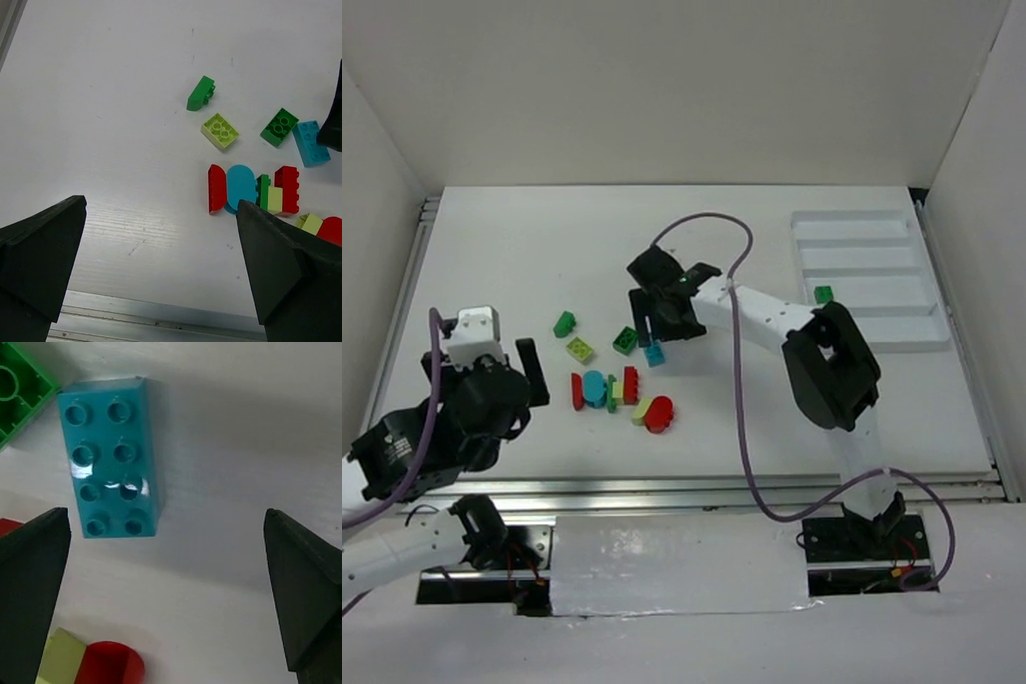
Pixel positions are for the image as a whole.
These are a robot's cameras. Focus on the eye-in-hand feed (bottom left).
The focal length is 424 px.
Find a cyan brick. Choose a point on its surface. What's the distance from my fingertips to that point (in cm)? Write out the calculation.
Where the fingertips would meet: pixel (165, 519), depth ≈ 14.9 cm
Cyan brick: pixel (113, 473), depth ≈ 16.6 cm
Forward = object depth - fingertip depth = 16.6 - 14.9 = 1.7 cm
Right of the fingertips ≈ -2.1 cm
Down from the fingertips ≈ -1.6 cm
Distance = √(forward² + right² + down²) = √(1.7² + (-2.1)² + (-1.6)²) = 3.1 cm
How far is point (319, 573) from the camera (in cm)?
9.0
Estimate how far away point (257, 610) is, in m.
0.212
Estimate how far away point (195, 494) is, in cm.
18.9
